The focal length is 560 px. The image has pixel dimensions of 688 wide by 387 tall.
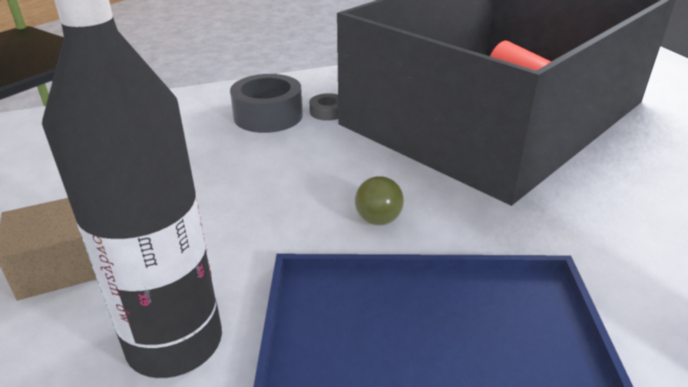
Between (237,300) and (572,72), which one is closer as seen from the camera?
(237,300)

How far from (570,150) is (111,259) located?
1.956 ft

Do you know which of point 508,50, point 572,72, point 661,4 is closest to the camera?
point 572,72

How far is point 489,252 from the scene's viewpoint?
60.9 centimetres

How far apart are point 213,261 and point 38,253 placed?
0.549 ft

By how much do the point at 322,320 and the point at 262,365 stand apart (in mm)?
79

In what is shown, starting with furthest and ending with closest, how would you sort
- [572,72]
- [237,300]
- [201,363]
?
[572,72], [237,300], [201,363]

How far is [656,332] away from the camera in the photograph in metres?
0.516

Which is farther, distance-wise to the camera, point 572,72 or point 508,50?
point 508,50

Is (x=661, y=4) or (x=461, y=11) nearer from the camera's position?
(x=661, y=4)

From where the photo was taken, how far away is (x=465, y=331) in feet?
1.690

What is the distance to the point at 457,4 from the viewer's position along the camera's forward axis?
935 mm

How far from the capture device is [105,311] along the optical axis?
0.542 metres

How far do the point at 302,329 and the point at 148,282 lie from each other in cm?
15.9

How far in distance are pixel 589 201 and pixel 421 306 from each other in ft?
0.939

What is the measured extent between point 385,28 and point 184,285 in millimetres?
426

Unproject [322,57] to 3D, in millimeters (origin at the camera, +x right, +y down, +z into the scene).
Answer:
(-109, -673, 2768)

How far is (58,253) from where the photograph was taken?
544 mm

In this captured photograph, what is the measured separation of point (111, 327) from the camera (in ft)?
1.723

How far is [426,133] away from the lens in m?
0.728

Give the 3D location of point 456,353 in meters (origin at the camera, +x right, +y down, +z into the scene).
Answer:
(0.100, 0.142, 0.494)

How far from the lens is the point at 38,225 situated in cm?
56.1

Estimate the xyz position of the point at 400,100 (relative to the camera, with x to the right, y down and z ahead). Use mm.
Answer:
(75, -123, 737)
